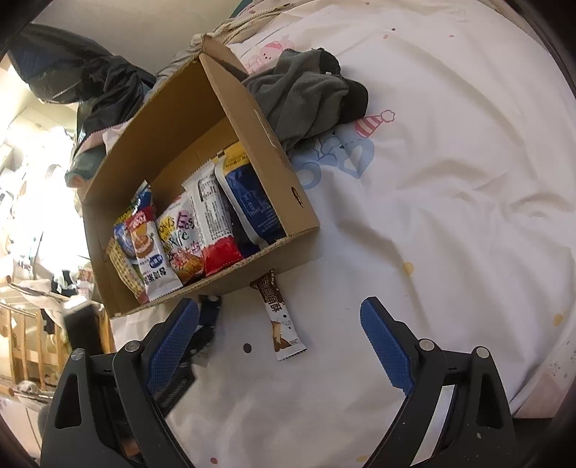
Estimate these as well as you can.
Input: how far away is point (446, 134) from the camera in this shot
Output: 0.150 metres
Input: Would you say point (131, 150) or point (436, 313) is farther from the camera?
Output: Point (131, 150)
Input: I need the actual distance from point (328, 183) to point (436, 313), not the on-screen one.
Output: 0.157 metres
Input: What is the depth separation between point (283, 331) and point (135, 273), the farther of the two?
Output: 0.044 metres
Input: In three-dimensional space, how far apart are point (131, 150) and point (135, 273)?
Output: 0.150 metres
Input: depth of point (455, 151)
Output: 0.145 metres
Input: Checking: how far is point (328, 183) from my camera right now?
Output: 0.216 metres
